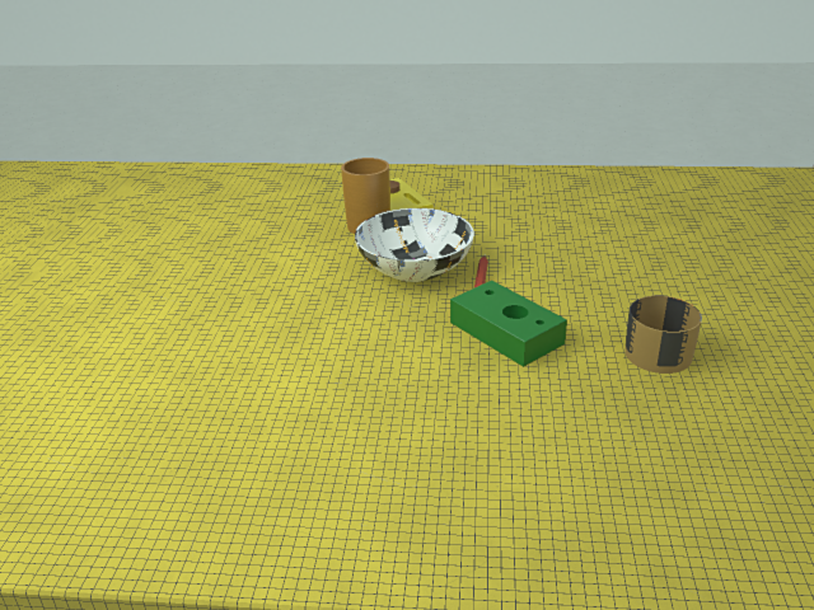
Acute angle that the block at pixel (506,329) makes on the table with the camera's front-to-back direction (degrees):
38 deg
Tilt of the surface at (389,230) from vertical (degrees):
35 deg
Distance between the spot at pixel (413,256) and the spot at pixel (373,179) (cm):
9.8 cm
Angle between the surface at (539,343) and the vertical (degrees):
0 deg
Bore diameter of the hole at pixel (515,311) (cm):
2.3 cm
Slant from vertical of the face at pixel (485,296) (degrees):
86 deg
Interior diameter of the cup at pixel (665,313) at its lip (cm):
5.7 cm
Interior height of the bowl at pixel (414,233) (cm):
3.8 cm
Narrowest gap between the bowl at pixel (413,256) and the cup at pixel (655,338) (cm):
17.6 cm
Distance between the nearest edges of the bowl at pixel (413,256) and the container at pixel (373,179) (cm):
3.3 cm
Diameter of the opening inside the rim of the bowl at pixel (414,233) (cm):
11.8 cm
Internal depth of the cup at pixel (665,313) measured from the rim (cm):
3.9 cm
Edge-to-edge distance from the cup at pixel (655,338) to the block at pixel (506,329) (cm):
5.0 cm
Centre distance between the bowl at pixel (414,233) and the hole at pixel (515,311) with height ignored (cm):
15.7 cm
